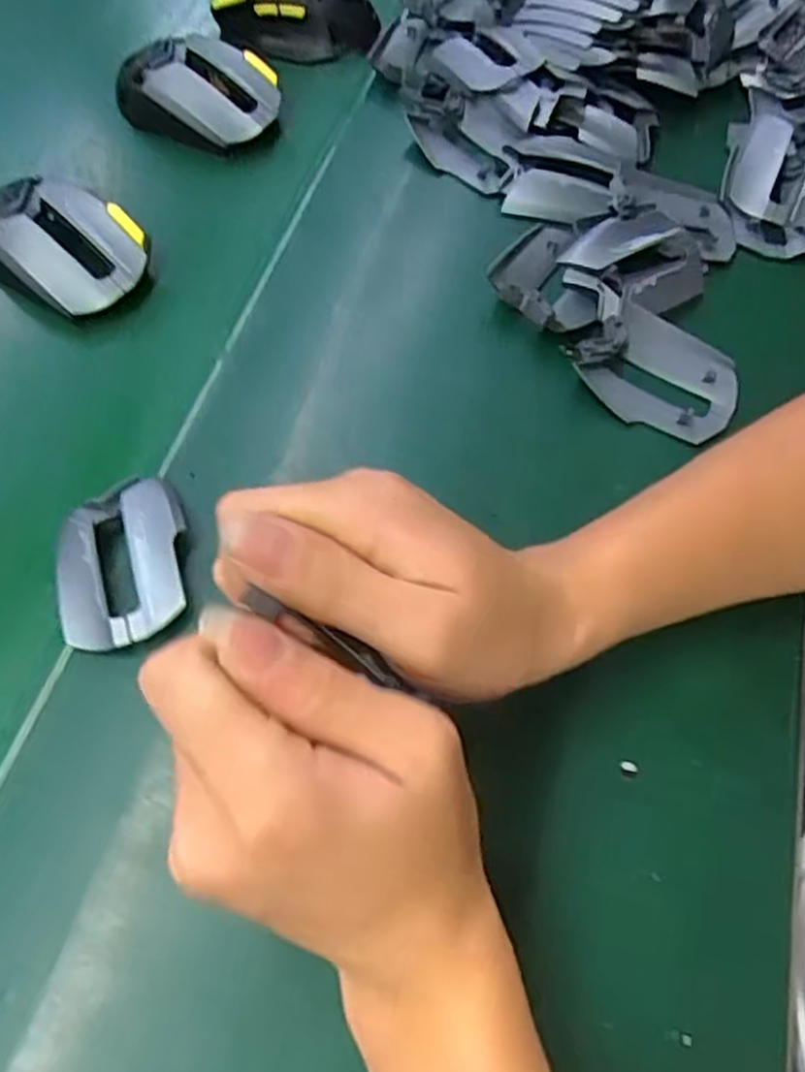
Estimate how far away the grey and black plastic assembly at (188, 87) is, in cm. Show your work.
Edges: (119, 68), (279, 116)
Real size ≈ 10.5 cm
Apparent size = √((279 - 119)² + (116 - 68)²) = 167 px
Focal length ≈ 770 px
Depth = focal length · real size / apparent size = 770 · 10.5 / 167 = 48.4 cm
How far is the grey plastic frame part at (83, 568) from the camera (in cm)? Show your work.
Edges: (122, 483), (122, 648)
Real size ≈ 7.1 cm
Apparent size = 648 - 483 = 165 px
Depth = focal length · real size / apparent size = 770 · 7.1 / 165 = 33.1 cm
